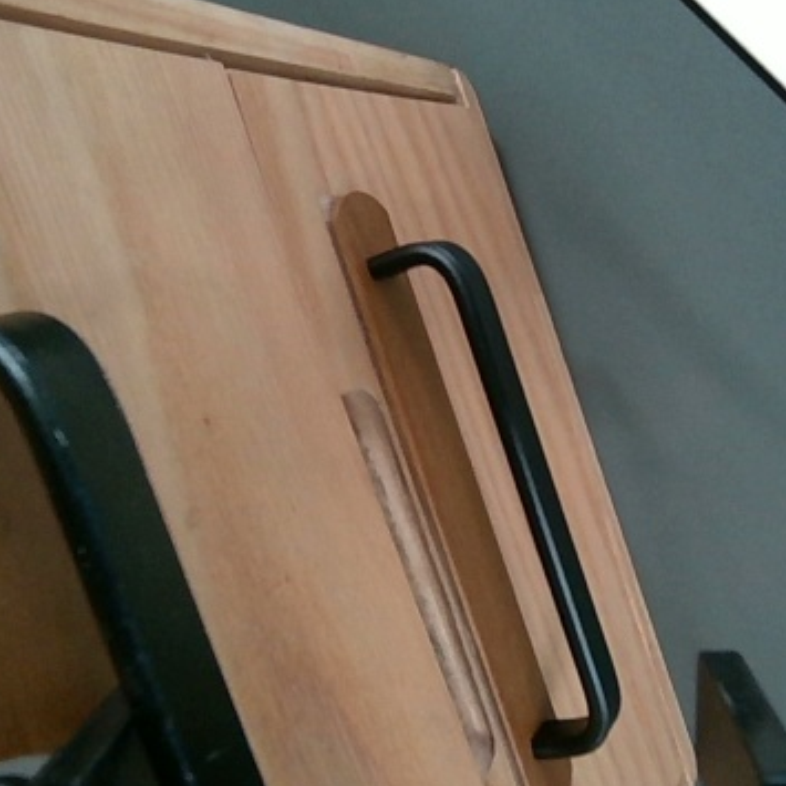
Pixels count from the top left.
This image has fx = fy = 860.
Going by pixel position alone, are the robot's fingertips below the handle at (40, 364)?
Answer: yes
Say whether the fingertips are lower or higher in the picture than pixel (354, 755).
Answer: higher
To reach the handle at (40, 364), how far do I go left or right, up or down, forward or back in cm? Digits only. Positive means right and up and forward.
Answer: -5.2, 5.9, -3.0
